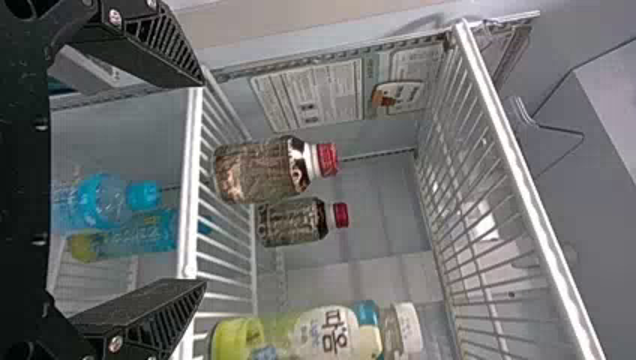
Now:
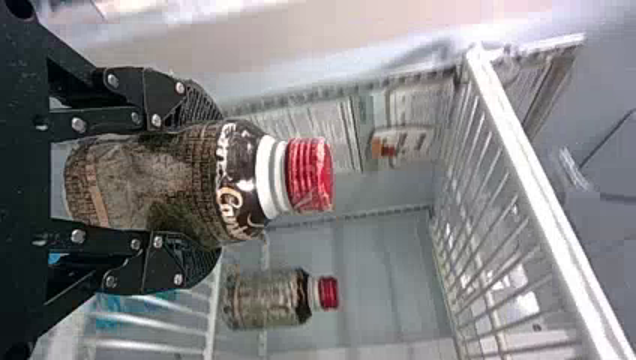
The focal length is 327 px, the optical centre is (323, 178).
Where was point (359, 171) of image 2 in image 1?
[360, 119]
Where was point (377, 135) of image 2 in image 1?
[379, 88]
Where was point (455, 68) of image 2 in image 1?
[445, 34]
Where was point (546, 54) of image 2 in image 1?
[512, 24]
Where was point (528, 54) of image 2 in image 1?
[500, 24]
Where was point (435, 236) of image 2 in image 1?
[419, 174]
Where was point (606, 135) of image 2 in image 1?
[554, 88]
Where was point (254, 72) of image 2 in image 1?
[290, 37]
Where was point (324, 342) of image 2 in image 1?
[330, 259]
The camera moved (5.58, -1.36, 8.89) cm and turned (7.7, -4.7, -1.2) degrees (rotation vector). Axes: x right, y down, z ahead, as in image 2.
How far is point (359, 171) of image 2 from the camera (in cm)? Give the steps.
In image 1: (360, 119)
Lens distortion: small
With the camera's turn undone = (360, 119) rotated by (-7.7, 4.7, 1.2) degrees = (388, 164)
Parallax in x = 388 - 359 = 29 px
Pixels from centre = 388 - 323 = 65 px
Depth = (focal length * move right - pixels from centre * move ahead) / parallax = (327 * 5.58 - 65 * 8.89) / 29 = (1824.66 - 577.85) / 29 = 1246.81 / 29 = 43.0 cm
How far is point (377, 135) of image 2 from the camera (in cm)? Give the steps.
In image 1: (379, 88)
Lens distortion: small
With the camera's turn undone = (379, 88) rotated by (-7.7, 4.7, 1.2) degrees = (407, 134)
Parallax in x = 407 - 377 = 30 px
Pixels from centre = 407 - 323 = 84 px
Depth = (focal length * move right - pixels from centre * move ahead) / parallax = (327 * 5.58 - 84 * 8.89) / 30 = (1824.66 - 746.76) / 30 = 1077.9 / 30 = 35.9 cm
